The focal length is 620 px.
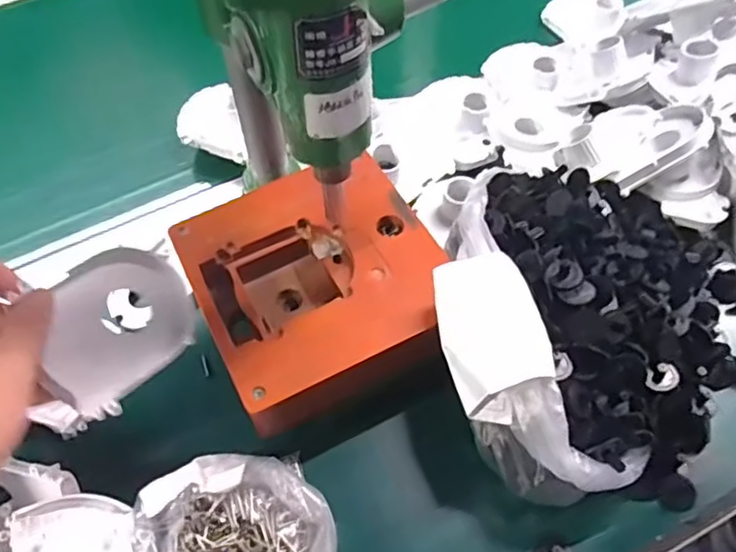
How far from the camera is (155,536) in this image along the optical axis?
0.345 m

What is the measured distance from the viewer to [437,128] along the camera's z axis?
53.1 cm

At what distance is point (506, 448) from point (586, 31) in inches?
16.73

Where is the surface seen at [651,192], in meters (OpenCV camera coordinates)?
(0.204, -0.061, 0.468)

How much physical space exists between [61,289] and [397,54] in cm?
93.1

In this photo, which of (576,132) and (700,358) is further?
(576,132)

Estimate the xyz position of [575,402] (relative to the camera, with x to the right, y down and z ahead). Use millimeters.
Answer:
(113, 69, 350)

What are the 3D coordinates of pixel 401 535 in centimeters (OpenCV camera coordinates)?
(1.9, 15.1, 36.5)

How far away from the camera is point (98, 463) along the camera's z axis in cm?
38.4

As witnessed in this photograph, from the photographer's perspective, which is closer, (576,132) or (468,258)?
(468,258)

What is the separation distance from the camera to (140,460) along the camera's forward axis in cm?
39.1

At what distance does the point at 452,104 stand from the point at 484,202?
0.184 meters

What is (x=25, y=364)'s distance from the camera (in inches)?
10.04

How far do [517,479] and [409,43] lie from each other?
0.924 meters

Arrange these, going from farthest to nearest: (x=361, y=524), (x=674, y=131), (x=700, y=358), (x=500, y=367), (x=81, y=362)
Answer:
1. (x=674, y=131)
2. (x=700, y=358)
3. (x=361, y=524)
4. (x=500, y=367)
5. (x=81, y=362)

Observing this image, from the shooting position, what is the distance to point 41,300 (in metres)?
0.286

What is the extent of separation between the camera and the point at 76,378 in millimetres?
291

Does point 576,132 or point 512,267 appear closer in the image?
point 512,267

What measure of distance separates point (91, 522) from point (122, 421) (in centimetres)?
7.3

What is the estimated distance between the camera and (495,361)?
32.8cm

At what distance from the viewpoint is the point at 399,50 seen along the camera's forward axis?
111.0 cm

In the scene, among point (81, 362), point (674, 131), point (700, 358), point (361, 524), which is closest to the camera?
point (81, 362)

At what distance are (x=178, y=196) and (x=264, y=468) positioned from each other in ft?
0.941
